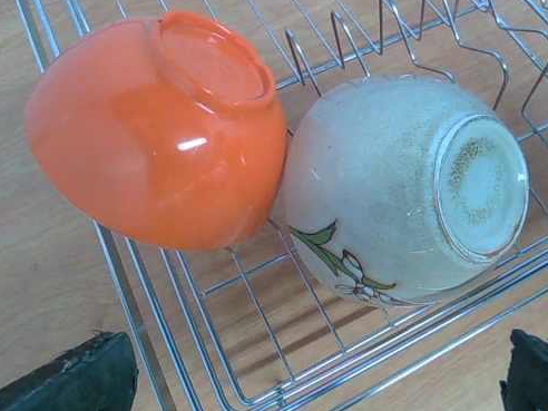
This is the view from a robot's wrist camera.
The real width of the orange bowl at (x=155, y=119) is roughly 102 millimeters.
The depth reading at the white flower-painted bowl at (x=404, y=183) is 164 millimeters.
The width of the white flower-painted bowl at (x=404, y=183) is 106 millimeters.
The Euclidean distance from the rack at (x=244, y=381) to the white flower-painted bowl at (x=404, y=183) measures 156 millimeters.
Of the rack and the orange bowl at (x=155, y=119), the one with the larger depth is the rack.
